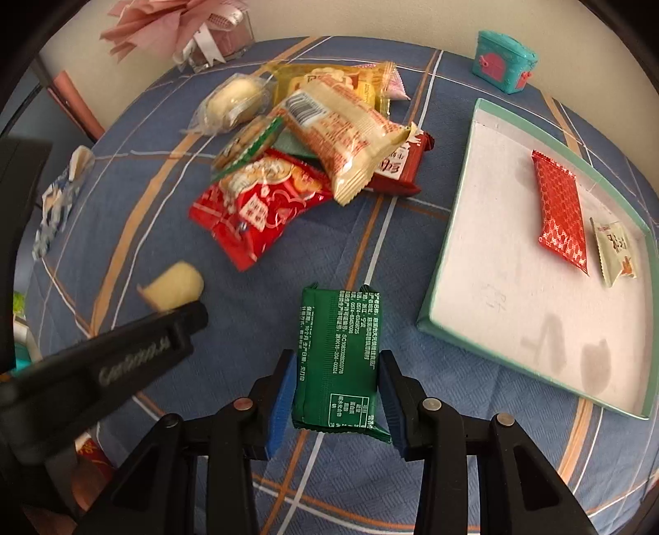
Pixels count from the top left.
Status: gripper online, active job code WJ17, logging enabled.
### So how far away from us is the green packet at x=338, y=350 in this picture? [millimetres]
114mm

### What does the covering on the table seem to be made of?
Woven fabric

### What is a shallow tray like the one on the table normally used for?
It is used for holding or carrying small items.

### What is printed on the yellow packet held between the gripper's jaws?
The packet between the jaws is green, not yellow, and it has small white text printed on it.

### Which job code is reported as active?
WJ17

